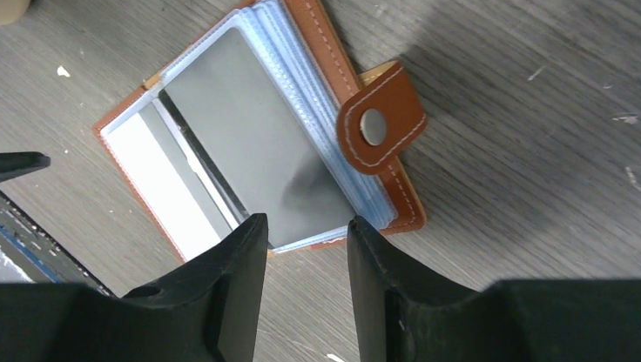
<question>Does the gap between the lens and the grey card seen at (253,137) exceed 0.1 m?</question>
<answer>yep</answer>
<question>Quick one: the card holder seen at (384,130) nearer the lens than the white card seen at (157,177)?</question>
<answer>yep</answer>
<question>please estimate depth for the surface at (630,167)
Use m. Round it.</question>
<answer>0.11</answer>
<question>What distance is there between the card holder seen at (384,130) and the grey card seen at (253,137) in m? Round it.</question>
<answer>0.06</answer>
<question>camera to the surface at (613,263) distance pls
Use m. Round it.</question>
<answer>0.12</answer>
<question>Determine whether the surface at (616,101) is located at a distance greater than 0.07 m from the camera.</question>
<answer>yep</answer>
